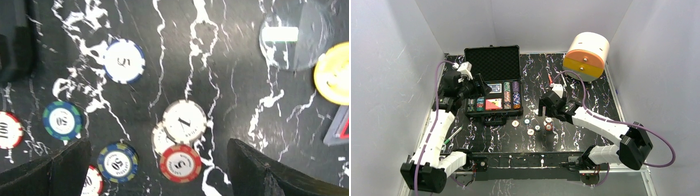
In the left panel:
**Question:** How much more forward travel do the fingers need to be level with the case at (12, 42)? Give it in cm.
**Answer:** 9.7 cm more.

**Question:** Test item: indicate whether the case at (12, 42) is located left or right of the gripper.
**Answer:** Should be left.

